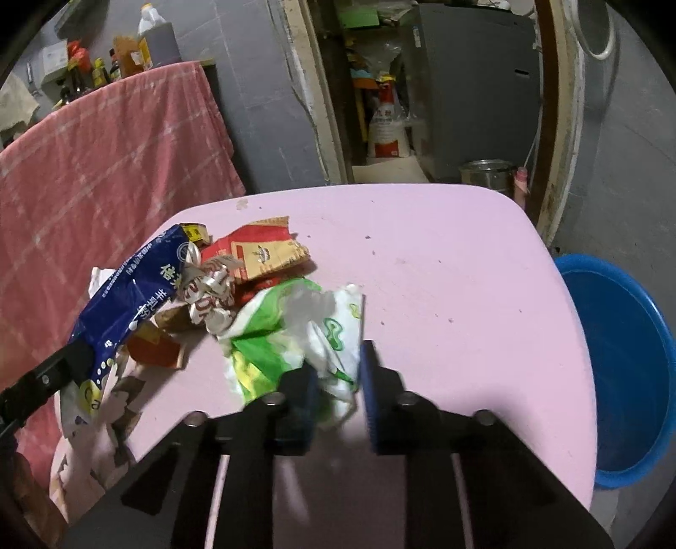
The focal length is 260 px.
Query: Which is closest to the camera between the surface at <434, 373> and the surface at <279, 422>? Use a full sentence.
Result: Of the surface at <434, 373> and the surface at <279, 422>, the shallower in depth is the surface at <279, 422>.
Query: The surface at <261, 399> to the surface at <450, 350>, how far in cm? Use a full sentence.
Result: Measured point to point, the surface at <261, 399> and the surface at <450, 350> are 9.2 centimeters apart.
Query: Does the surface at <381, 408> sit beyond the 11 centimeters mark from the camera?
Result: no
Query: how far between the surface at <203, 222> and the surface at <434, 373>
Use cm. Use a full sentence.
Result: Measured in 3D, the distance from the surface at <203, 222> to the surface at <434, 373> is 28.6 centimeters.
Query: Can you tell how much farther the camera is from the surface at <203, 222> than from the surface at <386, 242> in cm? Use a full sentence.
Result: The depth of the surface at <203, 222> exceeds that of the surface at <386, 242> by 9.1 centimeters.
